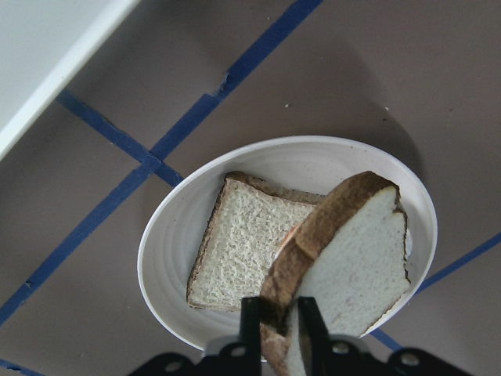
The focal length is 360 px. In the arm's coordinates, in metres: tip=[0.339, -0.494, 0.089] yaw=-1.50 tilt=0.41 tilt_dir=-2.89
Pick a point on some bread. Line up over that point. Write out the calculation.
Bread: at (351, 258)
Spot straight below the gripper: (278, 319)
Offset right in the picture ≈ 0.036 m
Offset up in the picture ≈ 0.017 m
Picture right, in the arm's axes = (cos(yaw), sin(yaw)) = (cos(-1.50), sin(-1.50)) = (0.071, -0.997)
Picture up, in the arm's axes = (-sin(yaw), cos(yaw)) = (0.997, 0.071)
Move = offset right · picture right + offset up · picture up = 0.036 · (0.071, -0.997) + 0.017 · (0.997, 0.071) = (0.020, -0.035) m
New position = tip + move = (0.339, -0.494) + (0.020, -0.035) = (0.359, -0.529) m
Length of the move = √(0.020² + (-0.035)²) = 0.040 m
Lined up before moving (within 0.02 m)? 0.040 ≥ 0.02, so no
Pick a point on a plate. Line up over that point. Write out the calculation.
Plate: at (168, 258)
Spot straight below the gripper: (278, 319)
Offset right in the picture ≈ -0.061 m
Offset up in the picture ≈ -0.030 m, ignoring height (the point only appears above the landing spot because of the viewpoint)
Picture right, in the arm's axes = (cos(yaw), sin(yaw)) = (cos(-1.50), sin(-1.50)) = (0.071, -0.997)
Picture up, in the arm's axes = (-sin(yaw), cos(yaw)) = (0.997, 0.071)
Move = offset right · picture right + offset up · picture up = -0.061 · (0.071, -0.997) + (-0.030) · (0.997, 0.071) = (-0.034, 0.059) m
New position = tip + move = (0.339, -0.494) + (-0.034, 0.059) = (0.305, -0.435) m
Length of the move = √((-0.034)² + 0.059²) = 0.068 m
Lined up before moving (within 0.02 m)? 0.068 ≥ 0.02, so no
